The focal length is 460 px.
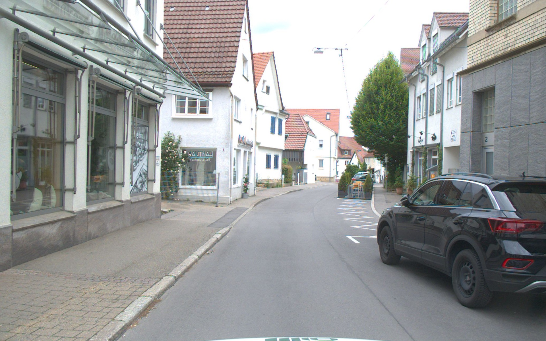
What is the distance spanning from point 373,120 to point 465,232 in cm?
2916

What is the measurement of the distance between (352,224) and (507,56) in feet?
20.4

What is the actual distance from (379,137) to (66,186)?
28427 mm

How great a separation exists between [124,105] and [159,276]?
5.46 metres

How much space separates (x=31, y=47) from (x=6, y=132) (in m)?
1.21

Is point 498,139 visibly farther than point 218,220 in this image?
No

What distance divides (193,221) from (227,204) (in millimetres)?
6360

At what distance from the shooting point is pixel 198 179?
2099cm

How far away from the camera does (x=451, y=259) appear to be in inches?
234

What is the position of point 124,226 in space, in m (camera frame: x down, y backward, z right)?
(1.31, -10.62, -3.53)

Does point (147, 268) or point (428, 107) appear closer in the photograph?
point (147, 268)

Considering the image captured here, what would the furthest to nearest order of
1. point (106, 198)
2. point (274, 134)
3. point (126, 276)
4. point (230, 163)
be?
1. point (274, 134)
2. point (230, 163)
3. point (106, 198)
4. point (126, 276)

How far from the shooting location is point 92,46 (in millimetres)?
8504

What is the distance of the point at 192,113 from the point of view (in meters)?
24.7

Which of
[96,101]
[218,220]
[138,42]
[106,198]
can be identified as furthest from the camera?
[218,220]

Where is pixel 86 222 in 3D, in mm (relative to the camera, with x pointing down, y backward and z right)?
(990, -8642, -3591)

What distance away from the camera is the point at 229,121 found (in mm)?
19895

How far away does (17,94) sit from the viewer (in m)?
6.36

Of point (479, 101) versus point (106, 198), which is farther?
point (479, 101)

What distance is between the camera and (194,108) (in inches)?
975

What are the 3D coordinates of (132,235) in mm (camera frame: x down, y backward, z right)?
(1378, -9842, -3104)

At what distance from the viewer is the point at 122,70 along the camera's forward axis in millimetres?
10286

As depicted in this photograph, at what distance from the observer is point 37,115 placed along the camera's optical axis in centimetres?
820
